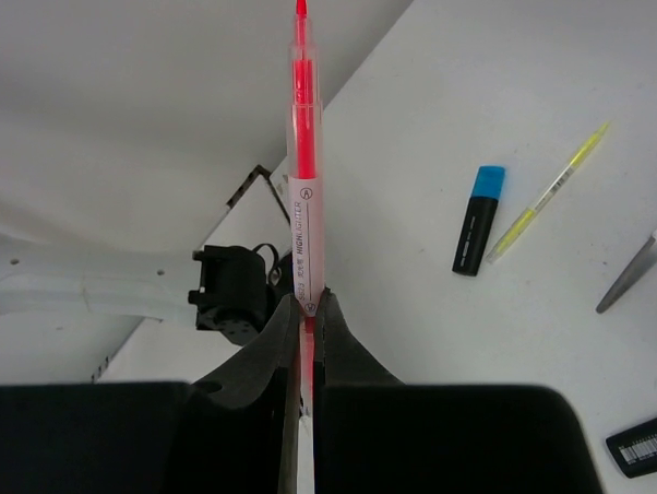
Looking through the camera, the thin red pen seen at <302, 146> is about 116 millimetres away.
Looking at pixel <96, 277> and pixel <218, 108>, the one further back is pixel <218, 108>.
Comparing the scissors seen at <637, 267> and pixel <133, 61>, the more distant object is pixel <133, 61>.
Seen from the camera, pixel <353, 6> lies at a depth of 619 millimetres.
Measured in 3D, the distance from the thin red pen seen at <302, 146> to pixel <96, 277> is 339 millimetres.
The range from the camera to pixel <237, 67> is 618 millimetres.
